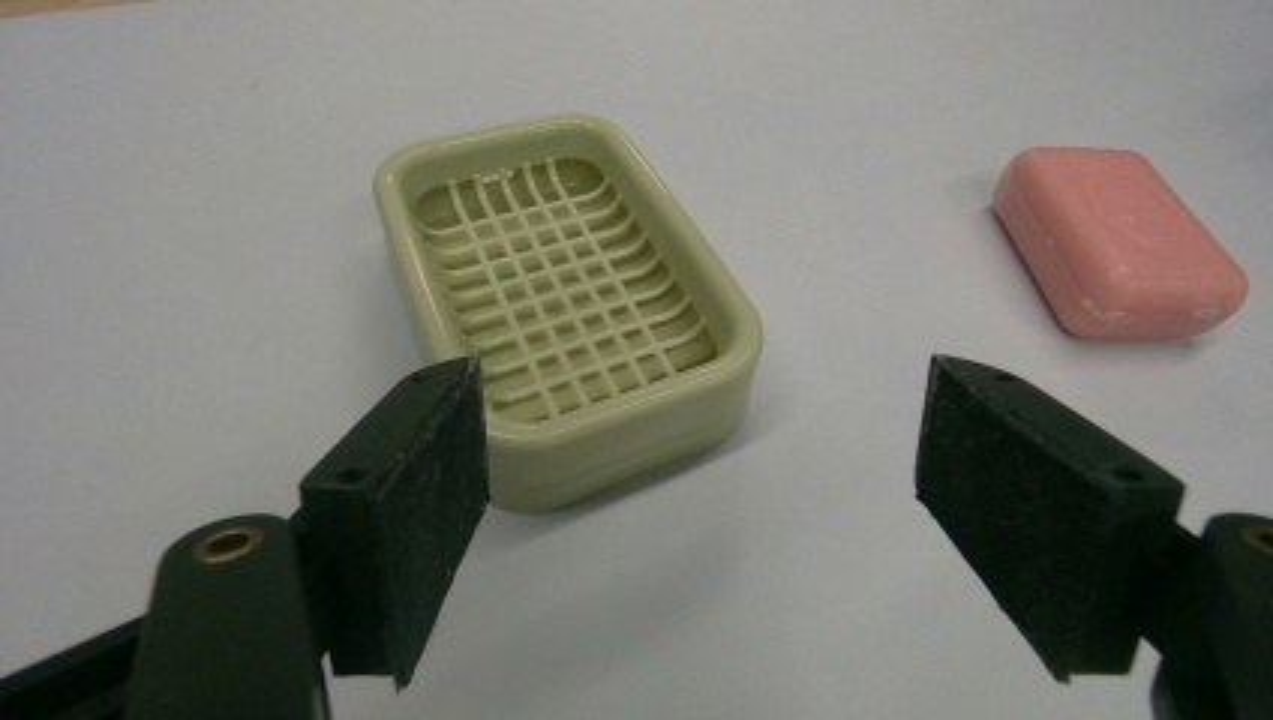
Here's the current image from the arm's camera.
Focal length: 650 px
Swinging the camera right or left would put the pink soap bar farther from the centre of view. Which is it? left
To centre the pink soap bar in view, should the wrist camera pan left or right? right
